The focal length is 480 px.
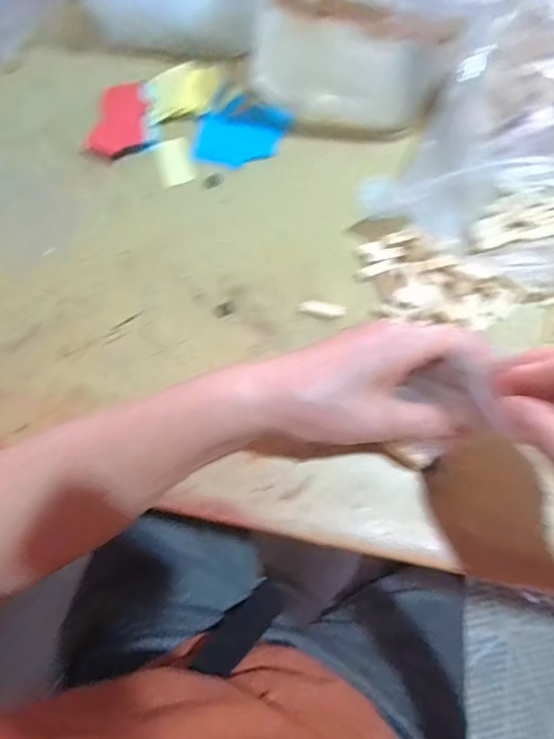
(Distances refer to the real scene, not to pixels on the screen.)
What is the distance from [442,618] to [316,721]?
11.70 inches

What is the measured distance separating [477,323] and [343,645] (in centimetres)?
33.5

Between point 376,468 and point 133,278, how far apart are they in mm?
230

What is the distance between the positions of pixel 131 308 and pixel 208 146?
158mm

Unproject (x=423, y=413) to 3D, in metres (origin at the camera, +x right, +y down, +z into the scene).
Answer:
(0.081, 0.025, 0.263)

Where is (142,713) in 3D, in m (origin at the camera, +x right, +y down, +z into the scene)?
(-0.079, 0.202, 0.280)

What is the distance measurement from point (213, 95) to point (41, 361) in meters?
0.270

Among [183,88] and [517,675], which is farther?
[517,675]

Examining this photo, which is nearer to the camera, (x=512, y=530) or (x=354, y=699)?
(x=512, y=530)

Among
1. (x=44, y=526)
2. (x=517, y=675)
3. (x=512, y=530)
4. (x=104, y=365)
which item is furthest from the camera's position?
(x=517, y=675)

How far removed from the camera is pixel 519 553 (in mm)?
306

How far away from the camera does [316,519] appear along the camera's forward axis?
0.313 metres

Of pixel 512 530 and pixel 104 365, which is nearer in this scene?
pixel 512 530

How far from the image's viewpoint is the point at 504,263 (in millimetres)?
357

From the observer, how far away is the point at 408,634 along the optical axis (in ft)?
1.714

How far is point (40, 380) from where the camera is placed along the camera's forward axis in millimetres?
340

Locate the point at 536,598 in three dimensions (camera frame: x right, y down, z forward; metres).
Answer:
(0.525, 0.463, 0.962)

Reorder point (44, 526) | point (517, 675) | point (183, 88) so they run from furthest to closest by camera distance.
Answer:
point (517, 675) → point (183, 88) → point (44, 526)

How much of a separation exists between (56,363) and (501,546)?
1.086ft

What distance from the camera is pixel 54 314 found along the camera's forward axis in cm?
35.8

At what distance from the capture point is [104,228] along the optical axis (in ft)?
1.254

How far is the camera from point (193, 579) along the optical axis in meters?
0.457

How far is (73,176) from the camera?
0.390 meters
